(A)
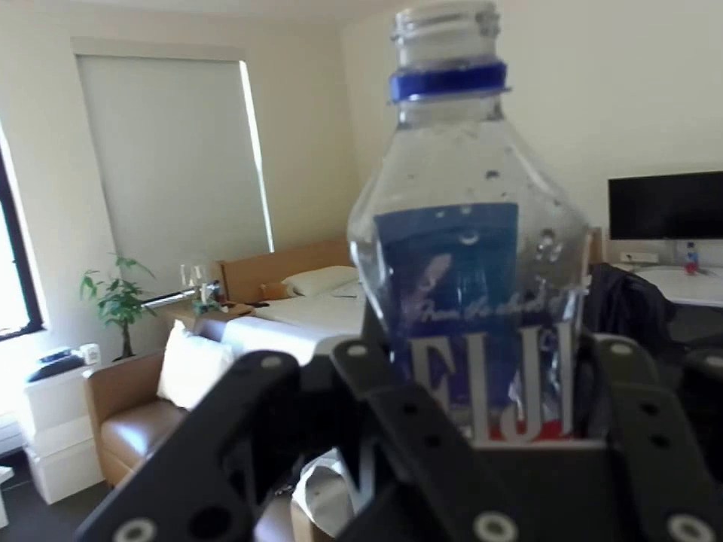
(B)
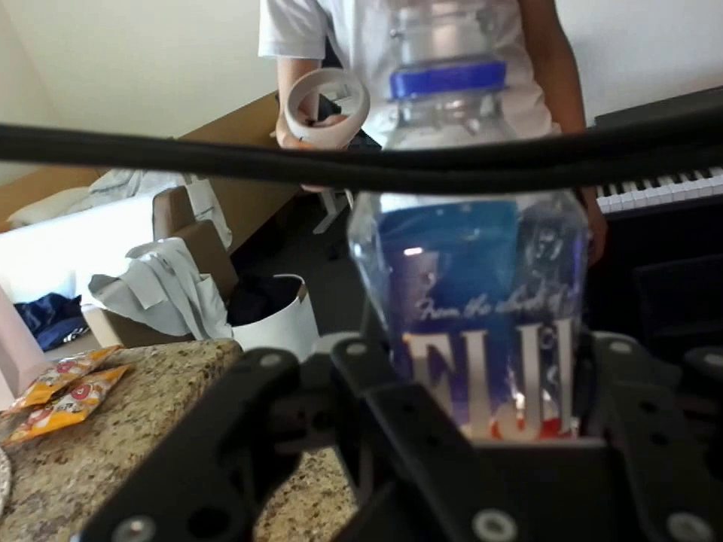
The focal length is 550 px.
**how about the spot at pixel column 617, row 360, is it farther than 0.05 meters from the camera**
Yes

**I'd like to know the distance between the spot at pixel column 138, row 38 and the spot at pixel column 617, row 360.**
4.82 meters

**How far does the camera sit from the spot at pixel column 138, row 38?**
4.23 meters, roughly.

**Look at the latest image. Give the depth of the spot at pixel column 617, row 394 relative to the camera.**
About 0.10 meters from the camera.

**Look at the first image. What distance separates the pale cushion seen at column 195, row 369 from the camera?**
It's roughly 2.60 meters from the lens.

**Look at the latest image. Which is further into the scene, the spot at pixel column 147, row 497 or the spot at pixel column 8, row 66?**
I'd go with the spot at pixel column 8, row 66.

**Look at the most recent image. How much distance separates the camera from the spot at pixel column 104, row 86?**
I'd say 4.46 meters.

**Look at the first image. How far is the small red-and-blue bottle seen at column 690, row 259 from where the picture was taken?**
Around 3.29 meters.

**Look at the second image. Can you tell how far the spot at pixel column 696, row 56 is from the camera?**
It's about 1.38 meters away.

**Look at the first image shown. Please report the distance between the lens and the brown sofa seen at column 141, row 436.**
Maybe 2.53 meters.

